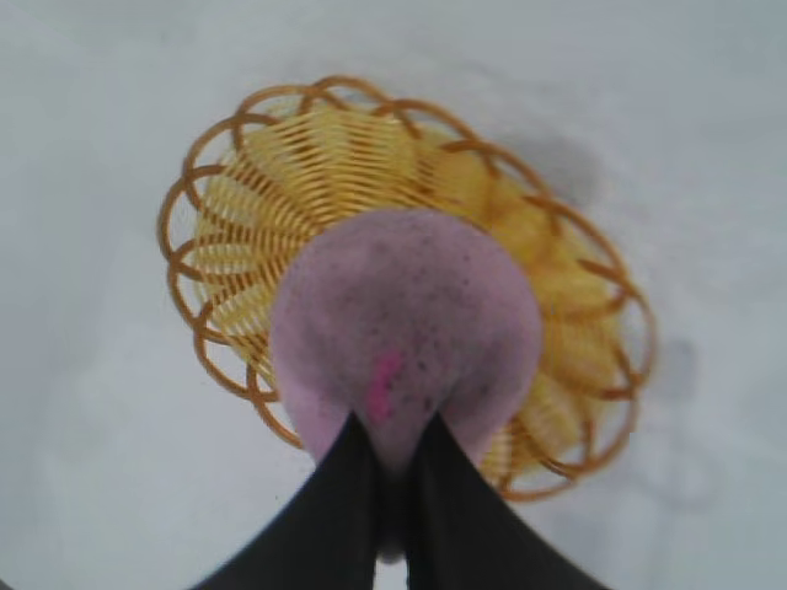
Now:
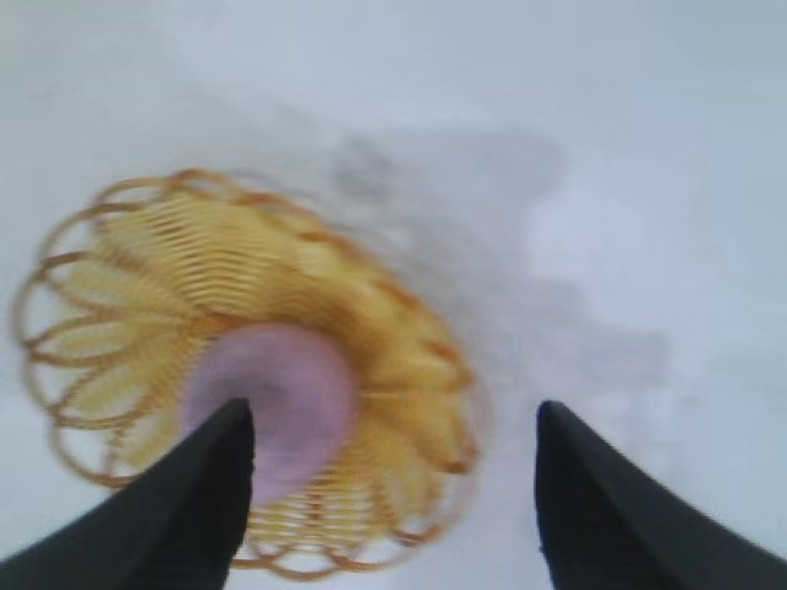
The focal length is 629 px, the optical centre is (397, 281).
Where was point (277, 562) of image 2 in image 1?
hidden
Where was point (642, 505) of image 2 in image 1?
on the gripper
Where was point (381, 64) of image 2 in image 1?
out of view
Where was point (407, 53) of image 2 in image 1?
out of view
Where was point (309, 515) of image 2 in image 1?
hidden
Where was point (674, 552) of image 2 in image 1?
on the gripper
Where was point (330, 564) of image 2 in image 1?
hidden
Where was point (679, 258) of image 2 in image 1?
out of view
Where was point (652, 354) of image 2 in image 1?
out of view
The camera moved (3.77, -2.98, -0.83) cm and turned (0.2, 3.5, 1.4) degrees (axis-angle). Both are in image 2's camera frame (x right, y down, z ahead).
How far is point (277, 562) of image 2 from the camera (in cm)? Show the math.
Match in image 1: hidden, so can't triangulate
Depth: about 24.8 cm
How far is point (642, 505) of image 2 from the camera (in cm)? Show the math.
Match in image 1: it moves with the camera, so can't triangulate
Depth: about 8.5 cm
